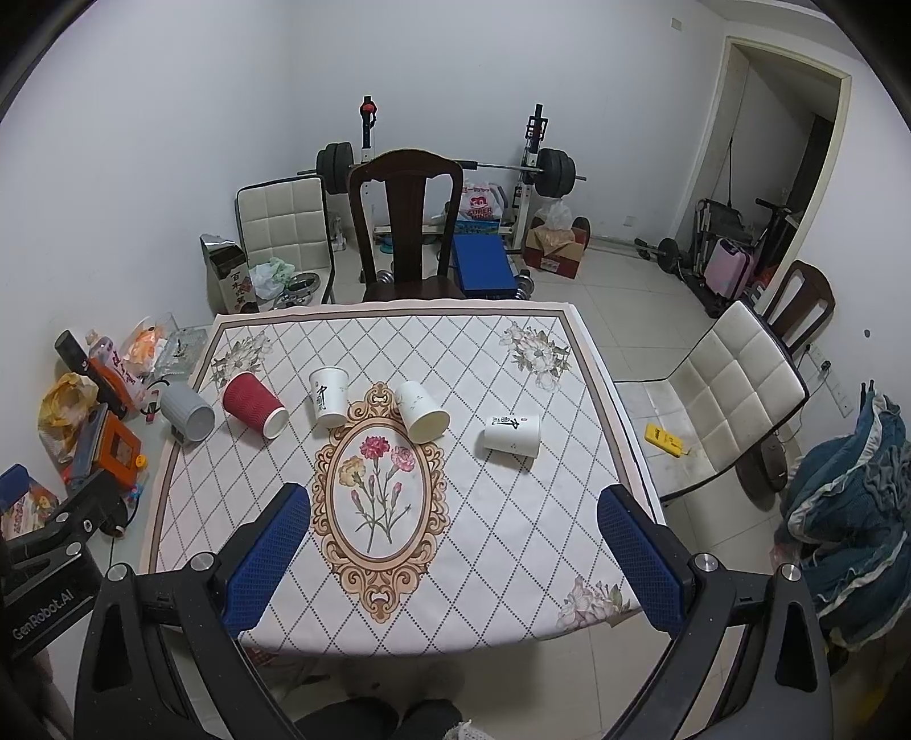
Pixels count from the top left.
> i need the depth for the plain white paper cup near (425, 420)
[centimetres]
Around 54.0 cm.
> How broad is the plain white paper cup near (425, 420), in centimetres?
roughly 6.1 cm
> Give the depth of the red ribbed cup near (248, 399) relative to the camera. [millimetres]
I'd estimate 522 mm.
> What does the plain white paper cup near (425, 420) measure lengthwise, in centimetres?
That's around 10.5 cm.
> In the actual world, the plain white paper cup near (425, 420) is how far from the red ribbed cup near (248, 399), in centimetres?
Looks like 30.6 cm.
